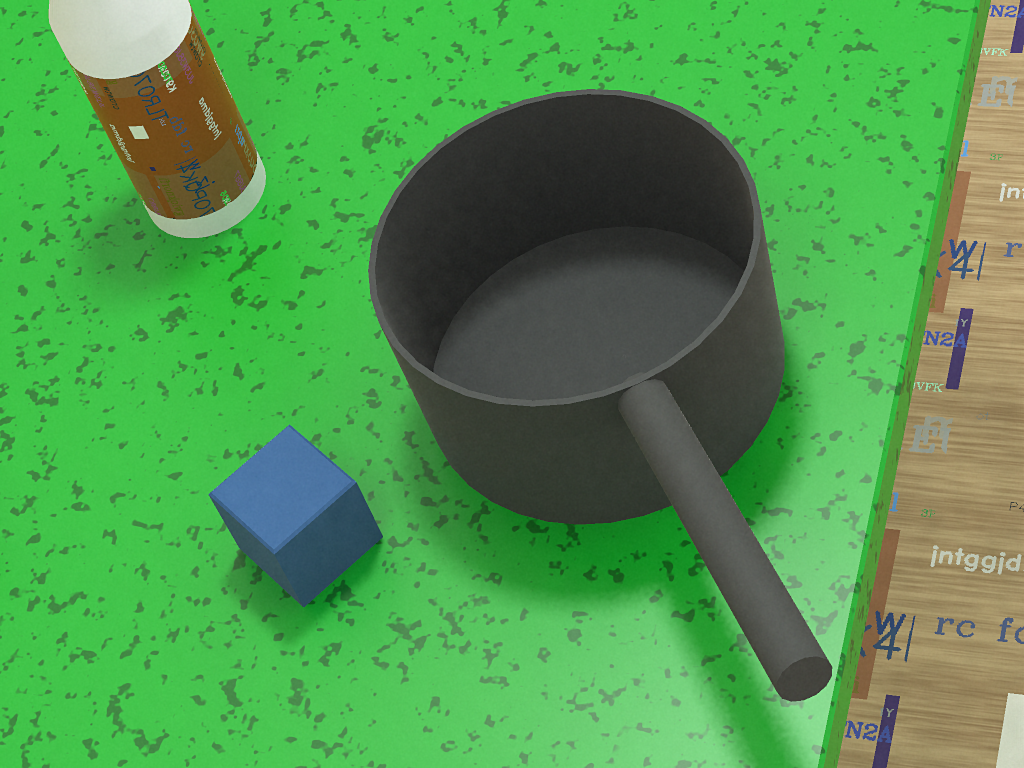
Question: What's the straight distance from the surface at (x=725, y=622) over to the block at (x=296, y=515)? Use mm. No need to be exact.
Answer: 188 millimeters

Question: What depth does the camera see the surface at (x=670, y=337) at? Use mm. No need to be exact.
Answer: 1159 millimeters

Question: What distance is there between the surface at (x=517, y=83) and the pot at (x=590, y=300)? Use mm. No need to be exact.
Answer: 149 millimeters

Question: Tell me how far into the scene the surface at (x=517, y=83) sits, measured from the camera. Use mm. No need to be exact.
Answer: 1275 millimeters

